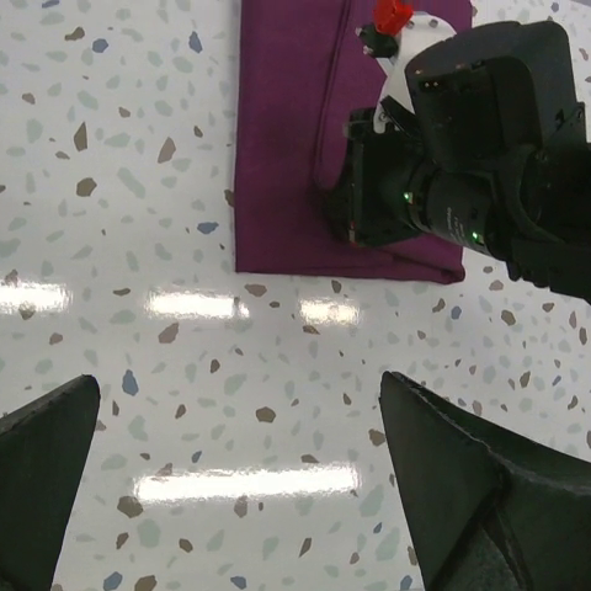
* **the cloth at (305, 73) left/right of gripper:** right
* **end effector to the cloth at (305, 73) axial:** 15.5 inches
